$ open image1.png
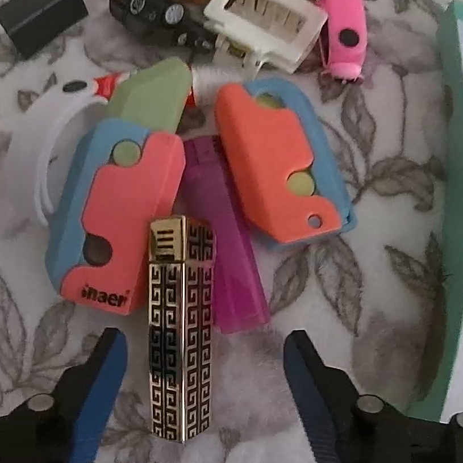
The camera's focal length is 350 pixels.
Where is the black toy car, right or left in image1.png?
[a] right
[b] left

[b]

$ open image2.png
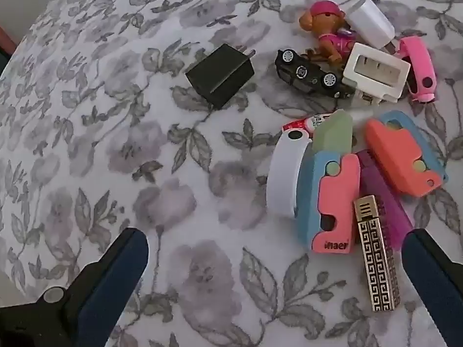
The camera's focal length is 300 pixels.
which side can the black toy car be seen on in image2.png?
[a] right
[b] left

[a]

